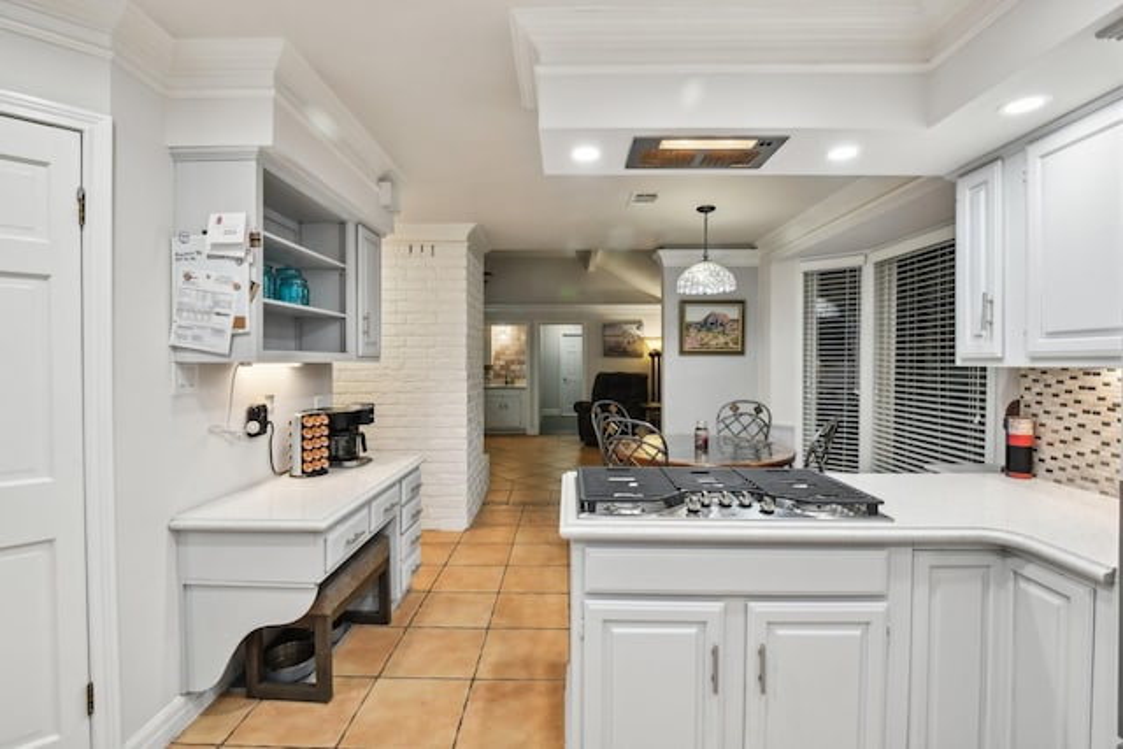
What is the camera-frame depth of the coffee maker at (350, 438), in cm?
284.6
